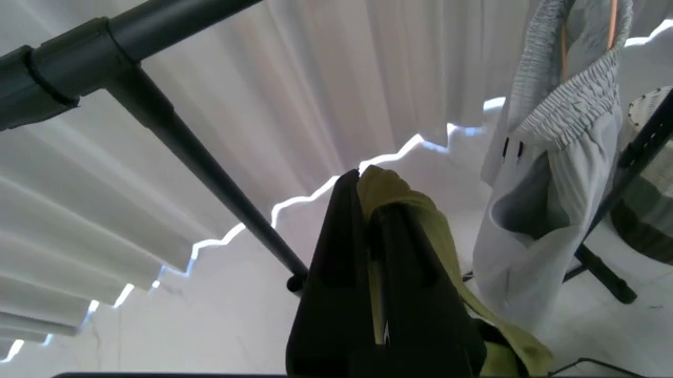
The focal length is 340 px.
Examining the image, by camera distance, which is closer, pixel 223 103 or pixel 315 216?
pixel 223 103

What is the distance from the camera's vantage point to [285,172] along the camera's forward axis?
134.1 cm

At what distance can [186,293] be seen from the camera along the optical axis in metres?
1.408

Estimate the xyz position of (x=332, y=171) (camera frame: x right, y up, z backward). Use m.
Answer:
(-0.011, 0.079, -1.434)

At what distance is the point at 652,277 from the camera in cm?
101.9

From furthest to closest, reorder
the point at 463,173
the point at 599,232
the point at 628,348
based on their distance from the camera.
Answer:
the point at 463,173 > the point at 599,232 > the point at 628,348

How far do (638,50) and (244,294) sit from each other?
1967 mm

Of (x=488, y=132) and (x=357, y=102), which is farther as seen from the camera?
(x=488, y=132)

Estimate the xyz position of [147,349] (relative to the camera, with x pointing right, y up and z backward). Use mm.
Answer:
(-733, -620, -1321)

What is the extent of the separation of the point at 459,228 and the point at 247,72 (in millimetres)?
883

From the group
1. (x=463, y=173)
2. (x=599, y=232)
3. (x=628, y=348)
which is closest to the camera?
(x=628, y=348)

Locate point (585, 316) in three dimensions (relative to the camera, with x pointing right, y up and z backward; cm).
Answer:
(74.2, -37.6, -101.0)

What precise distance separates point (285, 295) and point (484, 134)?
1.044 m

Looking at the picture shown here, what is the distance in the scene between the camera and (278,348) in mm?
1192

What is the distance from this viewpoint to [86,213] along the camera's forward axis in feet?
3.521

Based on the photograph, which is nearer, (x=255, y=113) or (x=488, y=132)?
(x=255, y=113)

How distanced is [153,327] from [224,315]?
1.046ft

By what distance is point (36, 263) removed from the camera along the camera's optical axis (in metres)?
1.137

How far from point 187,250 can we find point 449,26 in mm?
1323

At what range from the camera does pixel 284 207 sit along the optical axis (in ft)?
4.916

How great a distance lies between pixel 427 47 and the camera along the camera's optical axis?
1124 millimetres

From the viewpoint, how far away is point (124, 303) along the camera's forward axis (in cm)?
145.8

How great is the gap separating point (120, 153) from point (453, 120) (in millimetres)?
1235
